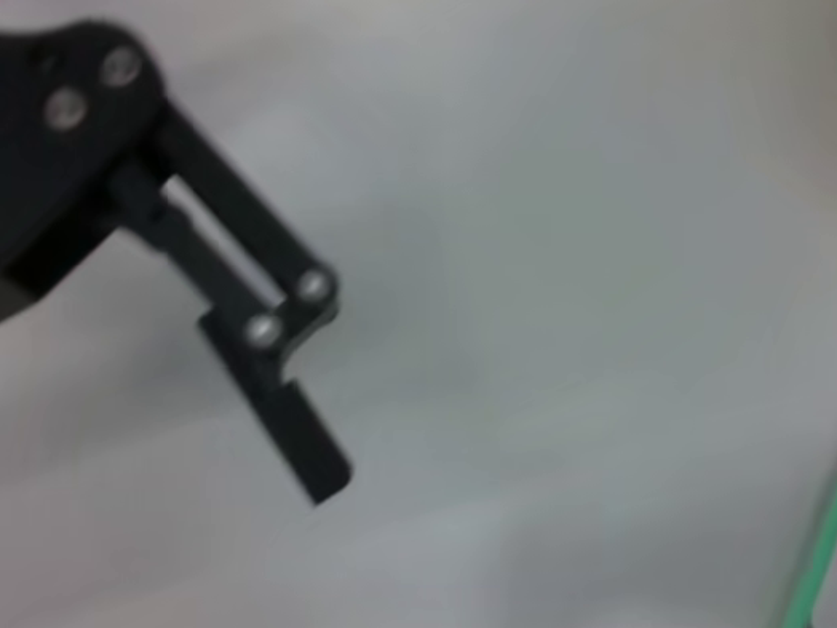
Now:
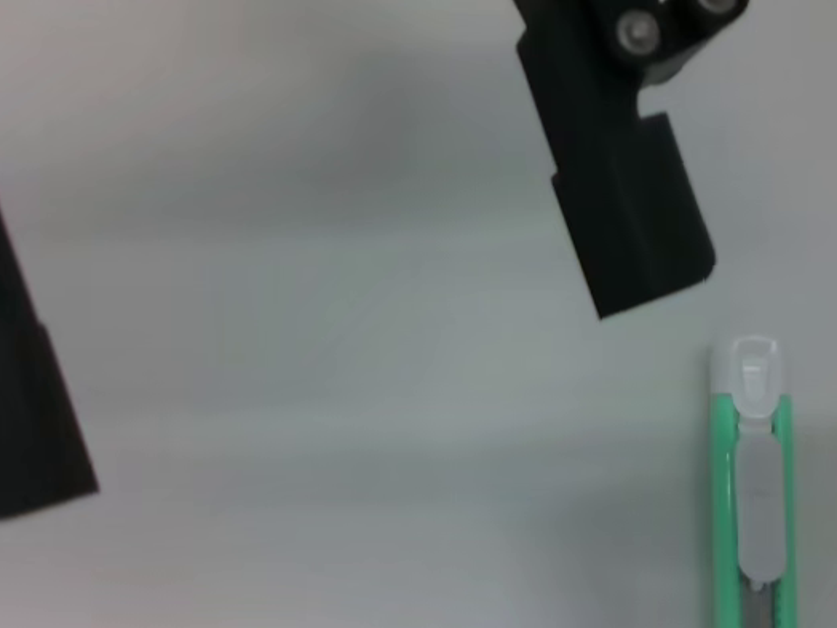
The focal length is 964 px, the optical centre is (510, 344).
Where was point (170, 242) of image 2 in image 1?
[93, 456]
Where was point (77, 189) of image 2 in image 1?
[7, 434]
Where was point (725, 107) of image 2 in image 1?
[530, 201]
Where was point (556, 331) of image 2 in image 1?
[437, 435]
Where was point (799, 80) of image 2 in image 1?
[586, 159]
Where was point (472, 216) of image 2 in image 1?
[341, 357]
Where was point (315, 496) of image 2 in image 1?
out of view
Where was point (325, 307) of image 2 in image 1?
[236, 473]
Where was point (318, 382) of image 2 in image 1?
[246, 540]
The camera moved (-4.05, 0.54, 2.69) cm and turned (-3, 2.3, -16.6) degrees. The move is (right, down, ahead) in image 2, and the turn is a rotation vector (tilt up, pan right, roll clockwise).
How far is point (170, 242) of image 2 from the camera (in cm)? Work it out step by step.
Same point in image 1: (93, 456)
Lens distortion: small
With the camera's turn undone = (93, 456) rotated by (3, -2.3, 16.6) degrees = (40, 276)
Disparity in x = 40 - 170 = -130 px
Pixels from centre = 40 - 510 = -470 px
Depth = (focal length * move right - pixels from centre * move ahead) / disparity = (964 * (-4.05) - (-470) * 2.69) / (-130) = (-3904.2 - (-1264.3)) / (-130) = -2639.9 / (-130) = 20.3 cm
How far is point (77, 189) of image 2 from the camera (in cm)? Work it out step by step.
Same point in image 1: (7, 434)
Lens distortion: small
With the camera's turn undone = (7, 434) rotated by (3, -2.3, 16.6) degrees = (-41, 229)
Disparity in x = -41 - 77 = -118 px
Pixels from centre = -41 - 510 = -551 px
Depth = (focal length * move right - pixels from centre * move ahead) / disparity = (964 * (-4.05) - (-551) * 2.69) / (-118) = (-3904.2 - (-1482.19)) / (-118) = -2422.01 / (-118) = 20.5 cm
